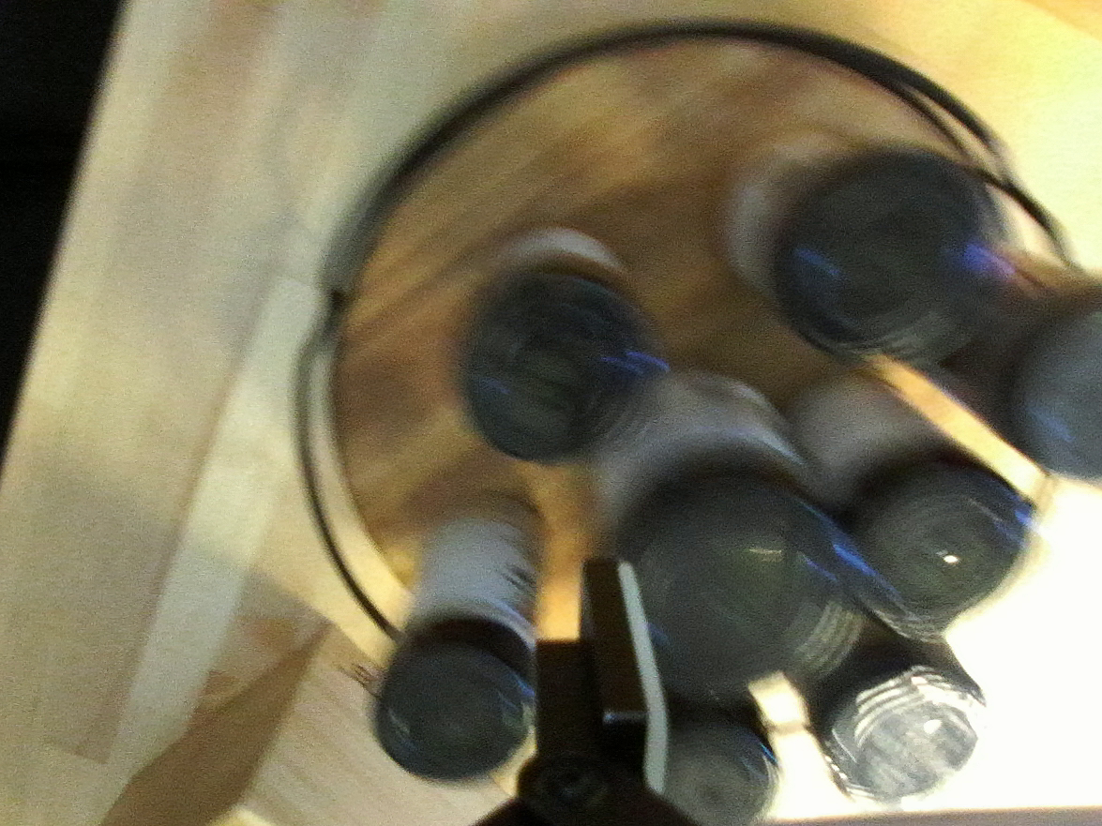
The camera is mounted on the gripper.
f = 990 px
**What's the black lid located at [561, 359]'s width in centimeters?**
3.9

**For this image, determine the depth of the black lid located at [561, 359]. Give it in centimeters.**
21.4

